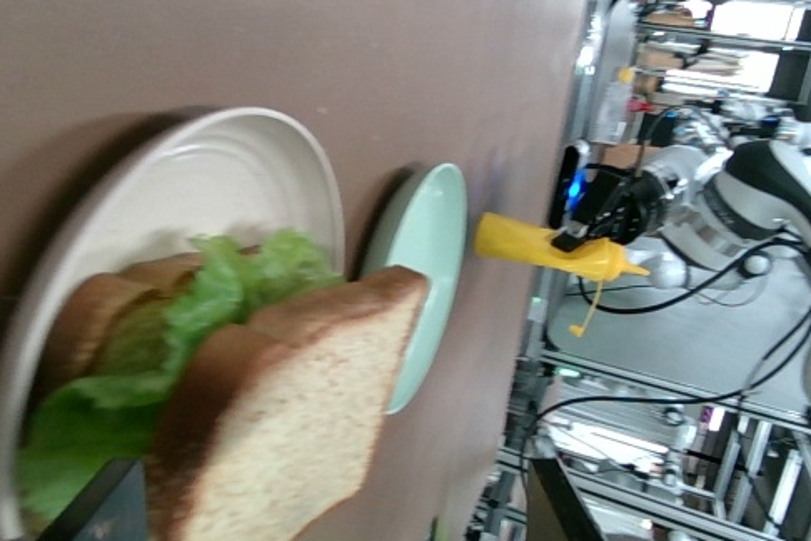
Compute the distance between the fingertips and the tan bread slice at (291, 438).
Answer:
6.0 cm
